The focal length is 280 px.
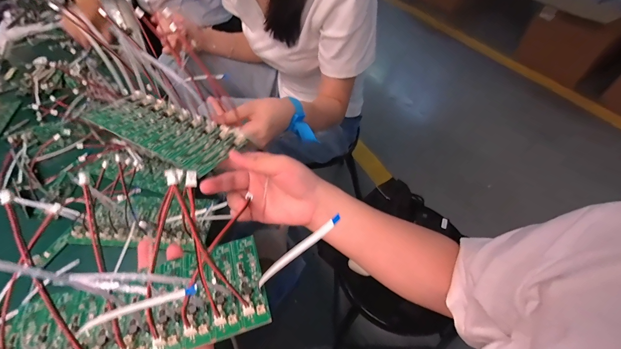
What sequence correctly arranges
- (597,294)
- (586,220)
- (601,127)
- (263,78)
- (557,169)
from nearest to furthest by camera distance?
1. (597,294)
2. (586,220)
3. (263,78)
4. (601,127)
5. (557,169)

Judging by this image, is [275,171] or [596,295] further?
[275,171]

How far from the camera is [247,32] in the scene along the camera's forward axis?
627 mm

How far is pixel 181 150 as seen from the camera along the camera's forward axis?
30.5 centimetres

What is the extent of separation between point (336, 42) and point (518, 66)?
180.4cm

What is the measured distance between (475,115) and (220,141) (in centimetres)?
170.5

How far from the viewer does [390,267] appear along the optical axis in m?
0.329

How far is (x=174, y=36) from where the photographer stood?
1.817 feet

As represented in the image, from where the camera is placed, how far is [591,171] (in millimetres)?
1448

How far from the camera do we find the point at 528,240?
241 mm

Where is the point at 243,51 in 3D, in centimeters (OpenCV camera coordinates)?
(-16.6, -30.5, 69.5)

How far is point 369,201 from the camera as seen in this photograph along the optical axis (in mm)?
733

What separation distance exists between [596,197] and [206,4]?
2011mm

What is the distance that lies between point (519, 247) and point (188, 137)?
0.348 meters

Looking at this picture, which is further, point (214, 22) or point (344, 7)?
point (214, 22)

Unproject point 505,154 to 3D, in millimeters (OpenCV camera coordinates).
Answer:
(1130, -117, 1629)

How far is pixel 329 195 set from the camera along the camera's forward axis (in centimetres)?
31.7

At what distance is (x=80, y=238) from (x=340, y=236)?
376 mm

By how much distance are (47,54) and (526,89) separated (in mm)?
2064

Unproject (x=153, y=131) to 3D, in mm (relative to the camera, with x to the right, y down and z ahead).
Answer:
(-183, -50, 328)

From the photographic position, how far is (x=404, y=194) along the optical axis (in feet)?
2.345

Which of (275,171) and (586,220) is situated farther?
(275,171)

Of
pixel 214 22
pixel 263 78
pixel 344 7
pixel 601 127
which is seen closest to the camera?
pixel 344 7
